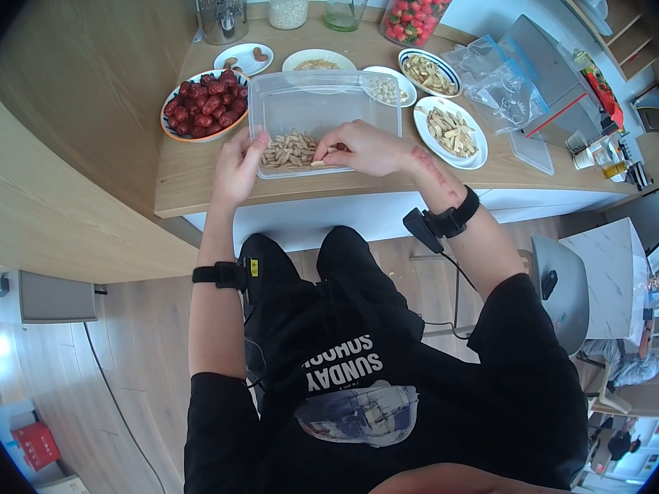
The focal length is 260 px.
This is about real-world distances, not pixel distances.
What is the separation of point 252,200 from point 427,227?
0.917 ft

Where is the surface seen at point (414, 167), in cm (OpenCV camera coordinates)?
(9.8, -9.1, 27.2)

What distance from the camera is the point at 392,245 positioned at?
1.329 m

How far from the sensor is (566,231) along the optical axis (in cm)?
164.4

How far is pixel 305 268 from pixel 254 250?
582 mm

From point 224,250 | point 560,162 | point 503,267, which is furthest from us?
point 560,162

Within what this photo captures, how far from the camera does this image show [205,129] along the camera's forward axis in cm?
35.6

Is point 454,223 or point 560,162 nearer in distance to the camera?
point 454,223

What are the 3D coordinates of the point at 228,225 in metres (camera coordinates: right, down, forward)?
(-0.142, -0.029, 0.336)

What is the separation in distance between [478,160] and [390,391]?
1.553 feet

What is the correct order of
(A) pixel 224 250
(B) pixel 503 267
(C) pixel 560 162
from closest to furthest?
(B) pixel 503 267 → (A) pixel 224 250 → (C) pixel 560 162

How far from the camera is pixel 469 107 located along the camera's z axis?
508 mm

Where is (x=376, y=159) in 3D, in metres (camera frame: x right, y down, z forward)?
(0.056, -0.106, 0.292)

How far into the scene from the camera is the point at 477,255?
0.284 metres

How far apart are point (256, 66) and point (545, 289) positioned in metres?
1.006

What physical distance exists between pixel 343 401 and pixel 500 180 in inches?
21.51

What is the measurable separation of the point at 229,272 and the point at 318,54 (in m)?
0.496

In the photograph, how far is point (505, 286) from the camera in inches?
10.66

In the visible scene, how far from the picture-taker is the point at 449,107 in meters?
0.474

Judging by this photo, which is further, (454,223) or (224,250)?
(224,250)

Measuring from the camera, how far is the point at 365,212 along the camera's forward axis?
820mm

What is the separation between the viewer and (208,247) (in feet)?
1.046

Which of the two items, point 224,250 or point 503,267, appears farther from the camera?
point 224,250
